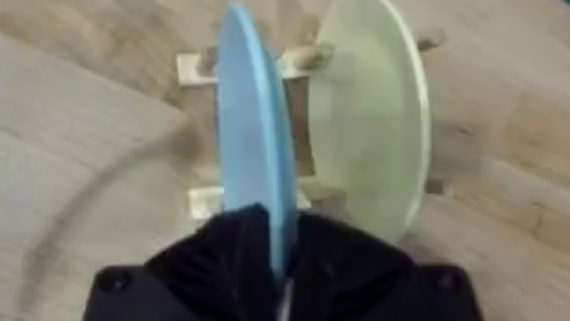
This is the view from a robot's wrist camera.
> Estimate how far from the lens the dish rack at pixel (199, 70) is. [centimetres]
Roughly 33.4 cm.
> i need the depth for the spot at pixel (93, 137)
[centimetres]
34.0 cm.
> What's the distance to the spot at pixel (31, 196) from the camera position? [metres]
The spot at pixel (31, 196) sits about 0.335 m away.
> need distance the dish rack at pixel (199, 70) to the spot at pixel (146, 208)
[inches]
That's roughly 3.0 in.
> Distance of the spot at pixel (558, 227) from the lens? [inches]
Depth: 15.2 in.
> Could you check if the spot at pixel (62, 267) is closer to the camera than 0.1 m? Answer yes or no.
no
